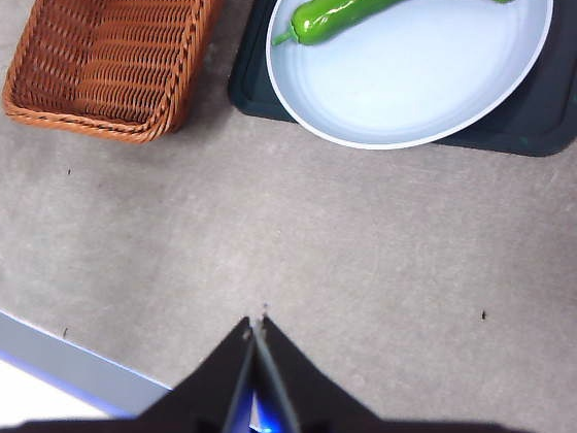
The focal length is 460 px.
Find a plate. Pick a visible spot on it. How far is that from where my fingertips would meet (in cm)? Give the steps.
Where the fingertips would meet: pixel (255, 328), depth ≈ 13.4 cm
Plate: pixel (410, 75), depth ≈ 35.1 cm
Forward = object depth − fingertip depth = 35.1 − 13.4 = 21.7 cm
Right of the fingertips ≈ 11.7 cm
Down from the fingertips ≈ -14.9 cm
Distance = √(forward² + right² + down²) = √(21.7² + 11.7² + (-14.9)²) = 28.8 cm
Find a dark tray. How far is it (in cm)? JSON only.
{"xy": [534, 124], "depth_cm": 31.7}
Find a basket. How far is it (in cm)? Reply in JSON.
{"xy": [106, 64], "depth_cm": 45.3}
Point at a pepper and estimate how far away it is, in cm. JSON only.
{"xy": [319, 19], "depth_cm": 35.7}
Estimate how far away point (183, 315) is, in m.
0.386
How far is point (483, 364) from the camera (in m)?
0.301
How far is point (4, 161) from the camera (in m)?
0.503
